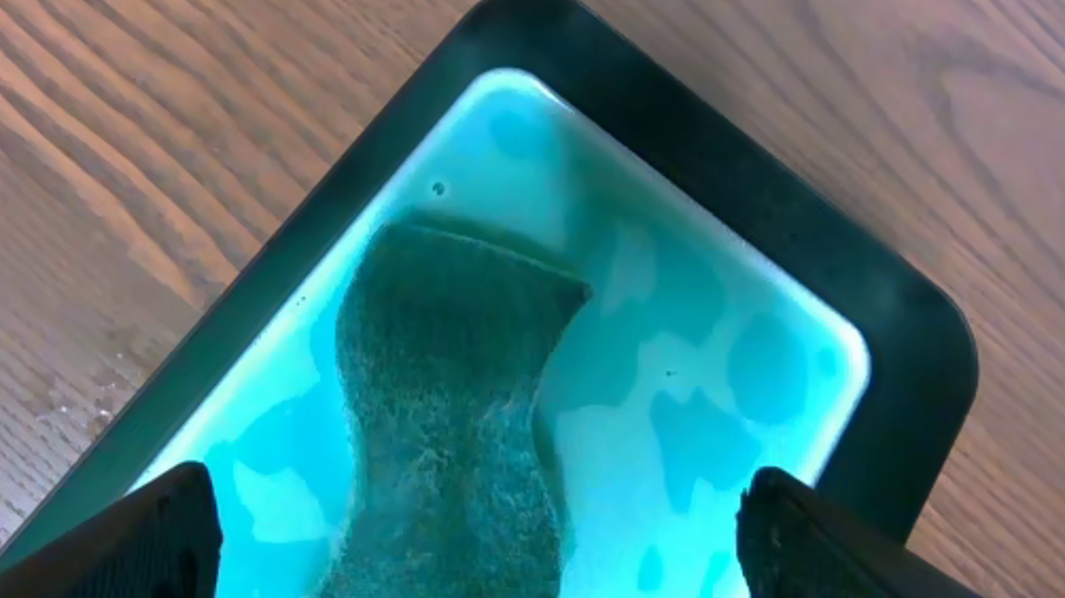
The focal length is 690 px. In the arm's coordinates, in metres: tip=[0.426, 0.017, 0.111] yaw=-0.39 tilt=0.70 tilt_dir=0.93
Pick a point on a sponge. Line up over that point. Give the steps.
Sponge: pixel (444, 440)
Spot straight below the gripper: (407, 460)
Offset right in the image ≈ 0.010 m
Offset up in the image ≈ 0.005 m
Image right, in the arm's axes = (cos(yaw), sin(yaw)) = (cos(-0.39), sin(-0.39)) = (0.925, -0.380)
Image up, in the arm's axes = (-sin(yaw), cos(yaw)) = (0.380, 0.925)
Move = offset right × image right + offset up × image up = 0.010 × (0.925, -0.380) + 0.005 × (0.380, 0.925) = (0.011, 0.001) m
Goal = tip + move = (0.426, 0.017) + (0.011, 0.001) = (0.437, 0.018) m
Length of the move = √(0.011² + 0.001²) = 0.011 m
Lined up before moving (within 0.02 m)? 0.011 < 0.02, so yes
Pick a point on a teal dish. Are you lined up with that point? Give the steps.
Teal dish: pixel (858, 302)
Spot straight below the gripper: (407, 460)
Offset right in the image ≈ 0.146 m
Offset up in the image ≈ 0.048 m
Image right, in the arm's axes = (cos(yaw), sin(yaw)) = (cos(-0.39), sin(-0.39)) = (0.925, -0.380)
Image up, in the arm's axes = (-sin(yaw), cos(yaw)) = (0.380, 0.925)
Move = offset right × image right + offset up × image up = 0.146 × (0.925, -0.380) + 0.048 × (0.380, 0.925) = (0.153, -0.011) m
Goal = tip + move = (0.426, 0.017) + (0.153, -0.011) = (0.579, 0.006) m
Length of the move = √(0.153² + (-0.011)²) = 0.153 m
Lined up (within 0.02 m)? 0.153 ≥ 0.02, so no
